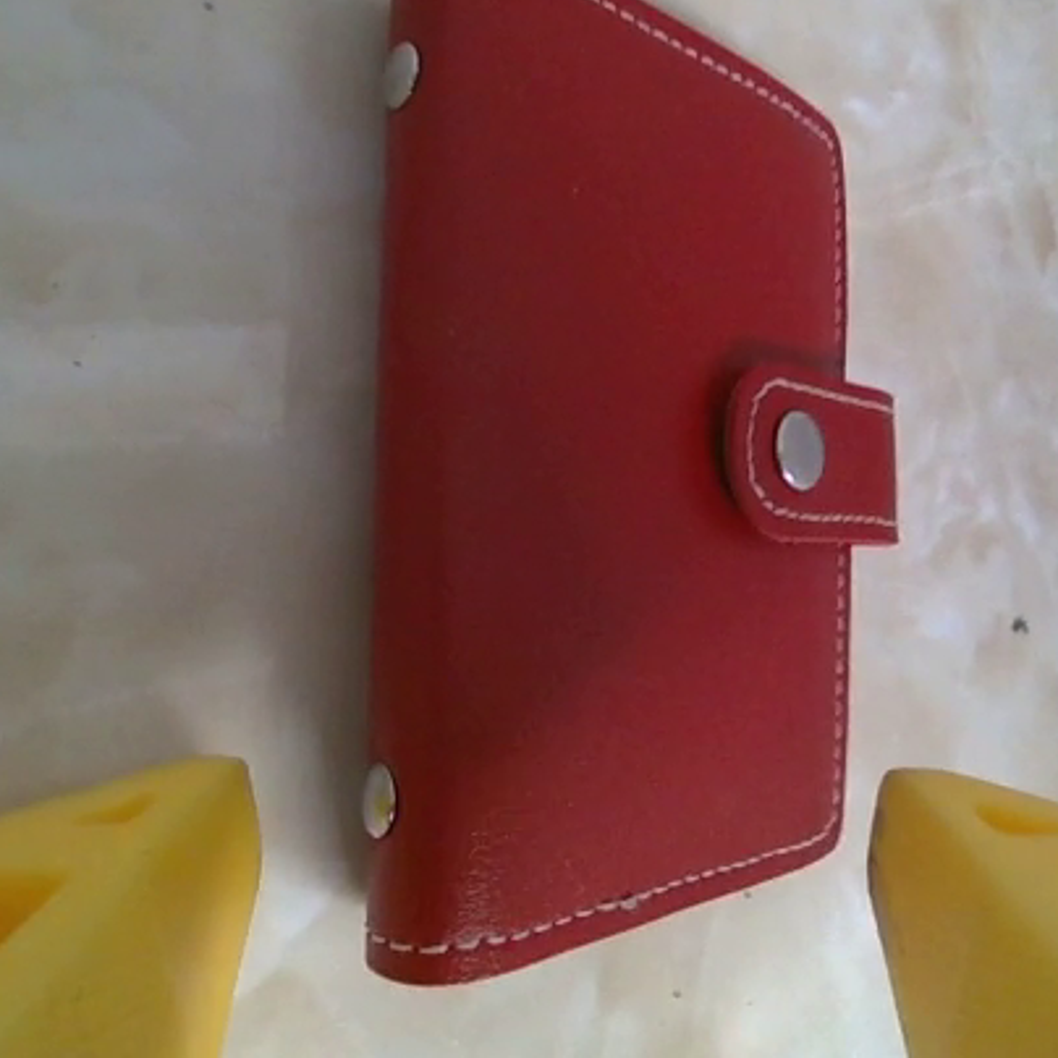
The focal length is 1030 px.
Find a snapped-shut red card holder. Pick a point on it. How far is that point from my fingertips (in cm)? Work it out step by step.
Where the fingertips would meet: pixel (565, 814), depth: about 9.4 cm
Snapped-shut red card holder: pixel (601, 456), depth: about 11.1 cm
Ahead = object depth - fingertip depth = 11.1 - 9.4 = 1.7 cm
Right of the fingertips: about 0.4 cm
Down from the fingertips: about -3.2 cm
Straight-line distance = sqrt(ahead^2 + right^2 + down^2) = sqrt(1.7^2 + 0.4^2 + (-3.2)^2) = 3.6 cm
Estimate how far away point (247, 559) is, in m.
0.100
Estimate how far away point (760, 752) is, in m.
0.127
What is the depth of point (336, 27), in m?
0.112
